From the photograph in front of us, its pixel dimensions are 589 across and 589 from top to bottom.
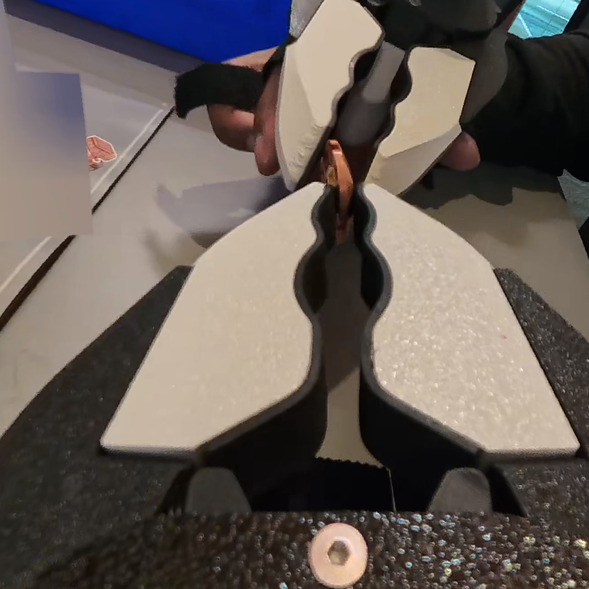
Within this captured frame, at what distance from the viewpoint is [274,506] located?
181 millimetres

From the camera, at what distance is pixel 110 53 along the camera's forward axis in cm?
32.6

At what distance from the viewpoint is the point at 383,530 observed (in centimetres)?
5.4

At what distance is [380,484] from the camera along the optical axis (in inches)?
7.70

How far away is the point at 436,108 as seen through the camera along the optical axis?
0.164m

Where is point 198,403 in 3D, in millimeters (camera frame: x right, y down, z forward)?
(-13, 15, 73)

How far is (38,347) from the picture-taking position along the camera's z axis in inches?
7.57

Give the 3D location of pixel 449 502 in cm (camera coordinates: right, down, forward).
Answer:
(1.9, 2.4, 5.9)

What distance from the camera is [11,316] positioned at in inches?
7.75

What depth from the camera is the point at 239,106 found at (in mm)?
212

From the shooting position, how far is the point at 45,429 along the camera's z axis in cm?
7.2

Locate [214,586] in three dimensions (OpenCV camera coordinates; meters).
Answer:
(-0.007, 0.028, 0.052)
